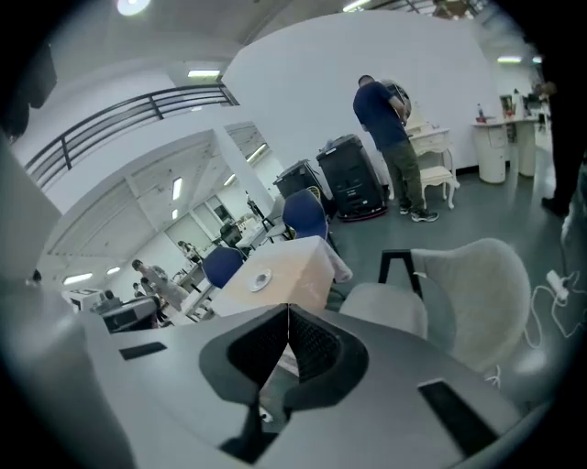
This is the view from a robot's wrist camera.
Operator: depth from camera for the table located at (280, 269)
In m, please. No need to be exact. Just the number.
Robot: 0.7
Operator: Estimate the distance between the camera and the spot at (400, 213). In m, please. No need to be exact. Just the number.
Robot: 1.4
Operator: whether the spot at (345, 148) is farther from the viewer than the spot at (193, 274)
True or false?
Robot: False.
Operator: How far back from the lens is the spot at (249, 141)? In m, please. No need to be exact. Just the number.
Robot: 3.9
